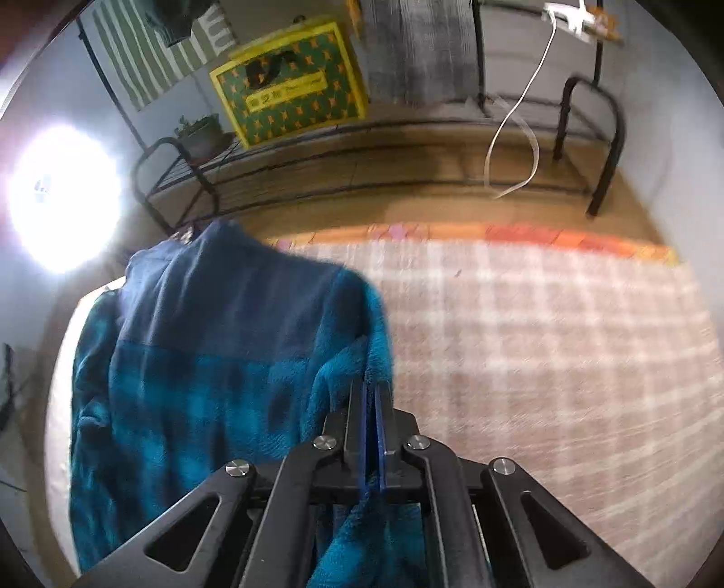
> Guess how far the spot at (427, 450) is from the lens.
approximately 7.0cm
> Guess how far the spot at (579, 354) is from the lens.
approximately 16.3cm
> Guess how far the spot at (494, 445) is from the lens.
approximately 15.6cm
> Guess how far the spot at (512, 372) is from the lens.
approximately 17.4cm
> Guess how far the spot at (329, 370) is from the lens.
approximately 14.3cm
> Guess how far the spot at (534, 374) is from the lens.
approximately 16.8cm
